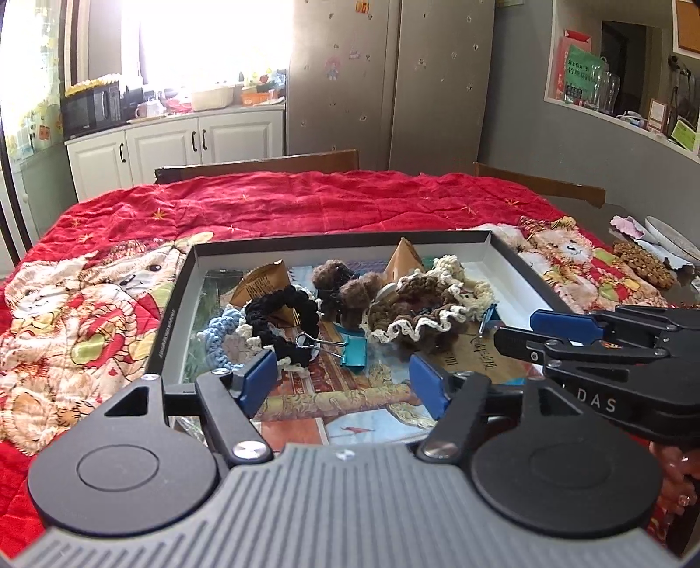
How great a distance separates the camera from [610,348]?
0.387ft

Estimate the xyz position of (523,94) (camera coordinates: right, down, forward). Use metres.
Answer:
(0.776, -0.804, 1.109)

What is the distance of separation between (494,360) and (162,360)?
24.2 centimetres

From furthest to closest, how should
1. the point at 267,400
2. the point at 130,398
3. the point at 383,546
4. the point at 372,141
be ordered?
the point at 372,141, the point at 267,400, the point at 130,398, the point at 383,546

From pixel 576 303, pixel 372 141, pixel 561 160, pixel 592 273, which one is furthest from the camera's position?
pixel 372 141

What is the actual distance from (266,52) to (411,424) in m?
2.138

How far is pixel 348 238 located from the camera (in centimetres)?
31.6

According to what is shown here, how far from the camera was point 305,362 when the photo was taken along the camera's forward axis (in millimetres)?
212

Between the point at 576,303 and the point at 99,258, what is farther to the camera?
the point at 99,258

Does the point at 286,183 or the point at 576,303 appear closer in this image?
the point at 576,303

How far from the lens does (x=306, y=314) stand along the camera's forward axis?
0.230m

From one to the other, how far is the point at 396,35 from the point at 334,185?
1.029 meters

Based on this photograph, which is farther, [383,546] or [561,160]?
[561,160]

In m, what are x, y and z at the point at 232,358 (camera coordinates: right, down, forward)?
(-0.075, 0.054, 0.202)

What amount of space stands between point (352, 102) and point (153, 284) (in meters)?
1.205

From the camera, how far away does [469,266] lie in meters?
0.344

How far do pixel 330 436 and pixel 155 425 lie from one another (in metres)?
0.135

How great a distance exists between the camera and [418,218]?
44.2cm

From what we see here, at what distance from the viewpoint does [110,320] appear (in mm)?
240

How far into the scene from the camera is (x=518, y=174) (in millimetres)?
747

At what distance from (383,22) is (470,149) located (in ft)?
2.393

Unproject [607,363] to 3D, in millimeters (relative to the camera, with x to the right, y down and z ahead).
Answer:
(125, 41, 114)

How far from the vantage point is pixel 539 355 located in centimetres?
16.2
